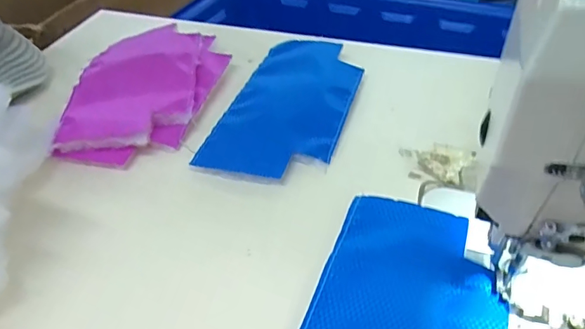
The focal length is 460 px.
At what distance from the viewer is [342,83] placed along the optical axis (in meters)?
0.483

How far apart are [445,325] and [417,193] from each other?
12.2 centimetres

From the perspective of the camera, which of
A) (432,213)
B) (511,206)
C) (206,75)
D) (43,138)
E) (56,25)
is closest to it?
(511,206)

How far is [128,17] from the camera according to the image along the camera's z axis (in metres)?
0.700

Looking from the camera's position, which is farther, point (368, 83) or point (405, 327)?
point (368, 83)

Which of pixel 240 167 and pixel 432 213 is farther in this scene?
pixel 240 167

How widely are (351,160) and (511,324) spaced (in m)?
0.185

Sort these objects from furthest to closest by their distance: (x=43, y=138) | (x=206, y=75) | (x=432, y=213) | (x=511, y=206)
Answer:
1. (x=206, y=75)
2. (x=43, y=138)
3. (x=432, y=213)
4. (x=511, y=206)

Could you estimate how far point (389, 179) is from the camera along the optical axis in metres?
0.403

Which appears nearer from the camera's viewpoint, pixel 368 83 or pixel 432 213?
pixel 432 213

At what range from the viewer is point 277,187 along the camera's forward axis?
0.398 m

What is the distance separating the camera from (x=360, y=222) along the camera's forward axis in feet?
1.168

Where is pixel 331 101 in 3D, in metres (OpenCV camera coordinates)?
(0.039, -0.063, 0.462)

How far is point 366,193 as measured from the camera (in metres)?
0.389

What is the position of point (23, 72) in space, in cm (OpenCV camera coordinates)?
(-29.7, -10.1, 50.6)

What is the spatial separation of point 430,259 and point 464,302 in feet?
0.121

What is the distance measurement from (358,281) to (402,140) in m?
0.169

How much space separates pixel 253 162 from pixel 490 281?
8.45 inches

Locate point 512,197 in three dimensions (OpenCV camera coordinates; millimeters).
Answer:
(110, 16, 229)

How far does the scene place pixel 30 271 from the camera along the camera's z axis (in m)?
0.329

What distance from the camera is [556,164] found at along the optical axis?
198mm

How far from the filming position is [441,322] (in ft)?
0.978

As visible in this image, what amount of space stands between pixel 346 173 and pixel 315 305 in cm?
13.7
